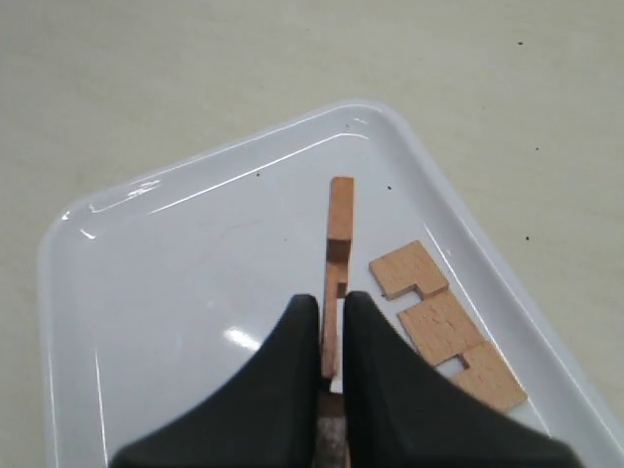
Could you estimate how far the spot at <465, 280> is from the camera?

0.213 metres

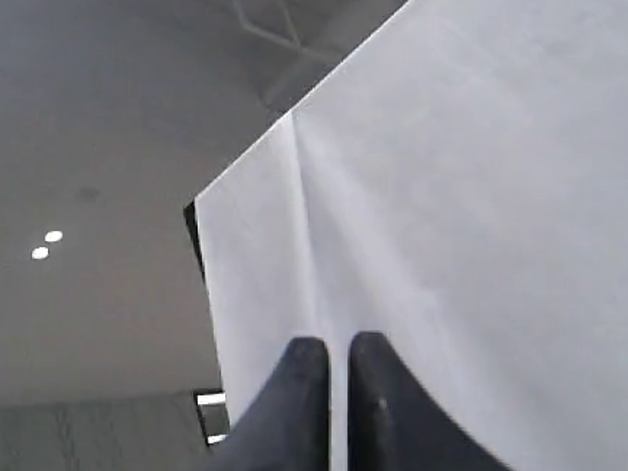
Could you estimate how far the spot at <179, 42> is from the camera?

2.196 metres

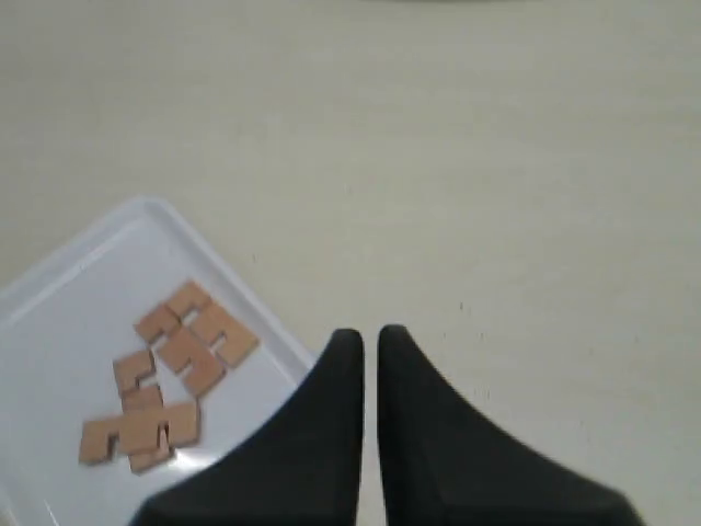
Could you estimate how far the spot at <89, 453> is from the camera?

0.344 metres

